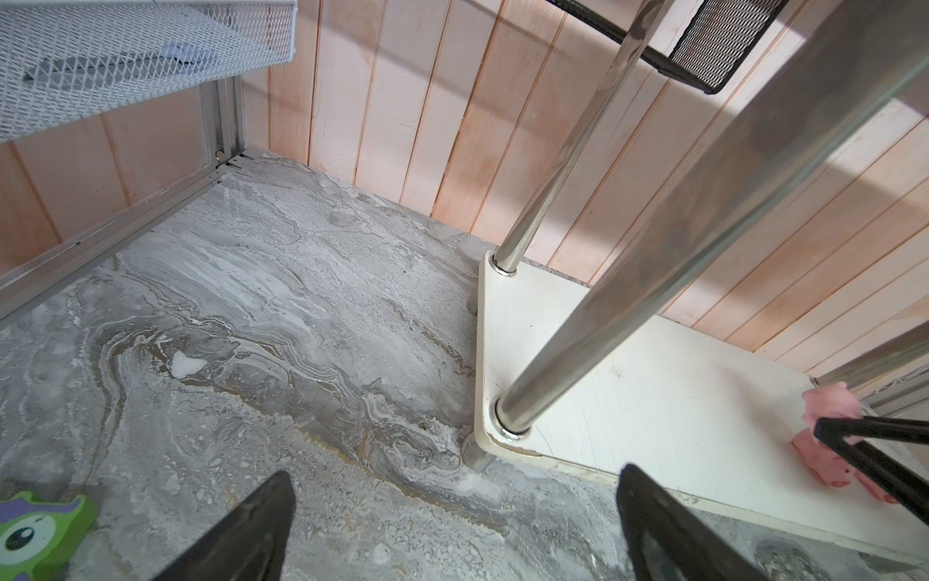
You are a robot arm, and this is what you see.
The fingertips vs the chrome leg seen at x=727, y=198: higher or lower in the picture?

Lower

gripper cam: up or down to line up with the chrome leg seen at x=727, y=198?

Up

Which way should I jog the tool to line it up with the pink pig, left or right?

Right

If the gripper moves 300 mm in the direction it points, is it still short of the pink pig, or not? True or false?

False

